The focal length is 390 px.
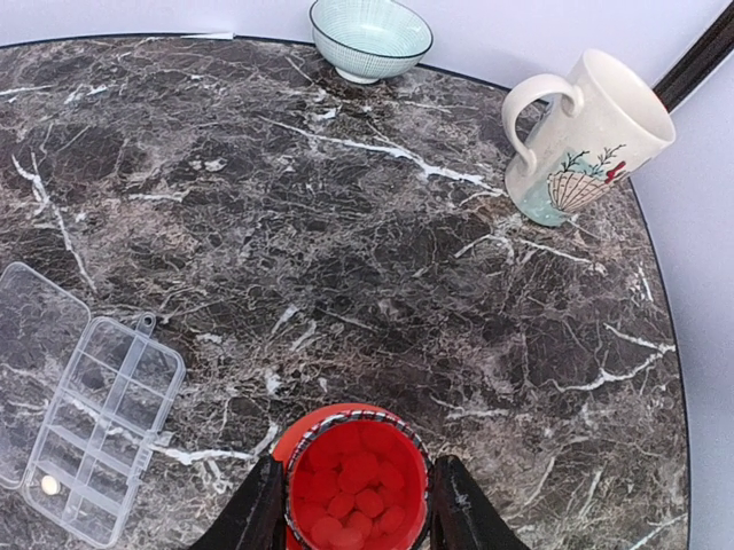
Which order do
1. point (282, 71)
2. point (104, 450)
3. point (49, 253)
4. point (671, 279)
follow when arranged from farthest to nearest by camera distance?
point (671, 279), point (282, 71), point (49, 253), point (104, 450)

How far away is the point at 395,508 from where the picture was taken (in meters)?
0.090

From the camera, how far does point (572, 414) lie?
25.8cm

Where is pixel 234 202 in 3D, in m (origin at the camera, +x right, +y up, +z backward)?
(-0.086, 0.052, -0.266)

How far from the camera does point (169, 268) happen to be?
237mm

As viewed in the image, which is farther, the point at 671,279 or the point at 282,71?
the point at 671,279

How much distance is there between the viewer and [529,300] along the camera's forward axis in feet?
0.944

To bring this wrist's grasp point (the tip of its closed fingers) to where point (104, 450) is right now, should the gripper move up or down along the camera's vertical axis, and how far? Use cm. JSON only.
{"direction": "down", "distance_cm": 5.2}

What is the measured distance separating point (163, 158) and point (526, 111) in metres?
0.375

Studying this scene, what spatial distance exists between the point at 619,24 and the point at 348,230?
1.310 feet

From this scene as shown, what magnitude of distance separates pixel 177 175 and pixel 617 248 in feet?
1.337

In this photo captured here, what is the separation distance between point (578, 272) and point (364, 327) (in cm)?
20.5

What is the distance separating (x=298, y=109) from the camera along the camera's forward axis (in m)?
0.313

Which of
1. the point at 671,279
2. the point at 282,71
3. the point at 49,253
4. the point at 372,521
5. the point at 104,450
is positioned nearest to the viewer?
the point at 372,521

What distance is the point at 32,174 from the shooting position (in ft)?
0.776

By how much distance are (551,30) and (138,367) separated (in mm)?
495

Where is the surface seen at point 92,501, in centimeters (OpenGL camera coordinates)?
(-15.6, -13.3, -17.0)

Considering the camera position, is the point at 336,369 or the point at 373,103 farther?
the point at 373,103

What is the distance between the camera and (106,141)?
262 millimetres

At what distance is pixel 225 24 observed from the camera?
0.351 meters

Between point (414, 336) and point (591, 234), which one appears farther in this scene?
point (591, 234)

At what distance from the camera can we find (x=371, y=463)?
0.094 metres

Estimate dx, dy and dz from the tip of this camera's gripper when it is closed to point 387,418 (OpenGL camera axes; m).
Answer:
(0.008, 0.014, -0.006)

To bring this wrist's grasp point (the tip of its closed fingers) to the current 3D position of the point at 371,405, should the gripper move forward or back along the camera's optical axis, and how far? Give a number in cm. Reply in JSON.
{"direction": "forward", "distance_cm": 13.8}

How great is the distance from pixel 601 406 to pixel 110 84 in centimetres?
51.4

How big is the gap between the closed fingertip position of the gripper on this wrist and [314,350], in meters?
0.148

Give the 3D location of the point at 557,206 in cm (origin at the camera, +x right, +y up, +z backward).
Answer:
(16.7, 5.7, -29.3)
